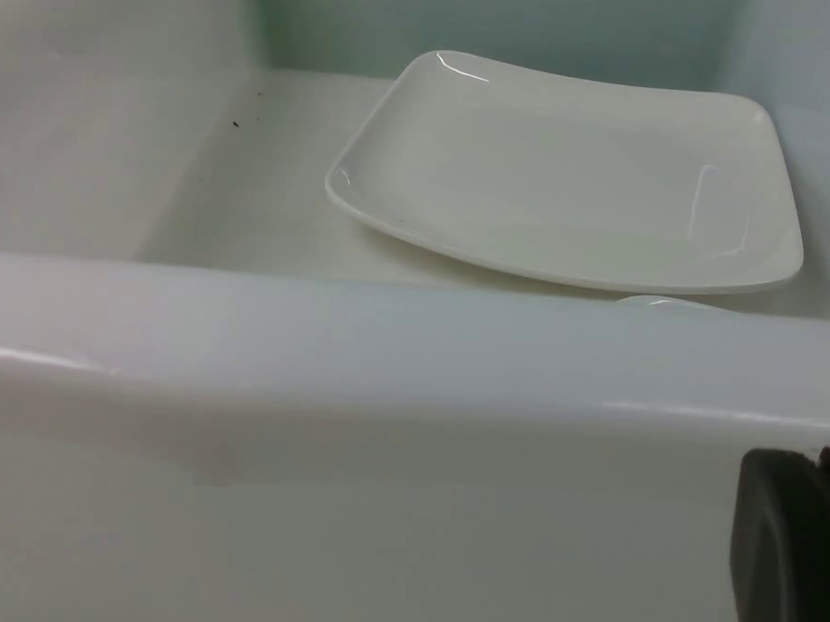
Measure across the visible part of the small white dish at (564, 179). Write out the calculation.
Physical span ≈ 24.6 cm
Edges: (350, 143), (795, 212)
Apparent span = √((795 - 350)² + (212 - 143)²) = 450 px
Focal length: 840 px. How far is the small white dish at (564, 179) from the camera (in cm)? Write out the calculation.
Distance = focal length × physical span / apparent span = 840 × 24.6 / 450 = 45.9 cm
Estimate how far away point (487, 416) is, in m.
0.13
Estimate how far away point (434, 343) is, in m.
0.14
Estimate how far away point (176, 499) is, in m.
0.15
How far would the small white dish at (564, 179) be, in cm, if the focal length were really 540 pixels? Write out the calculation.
Distance = focal length × physical span / apparent span = 540 × 24.6 / 450 = 29.5 cm
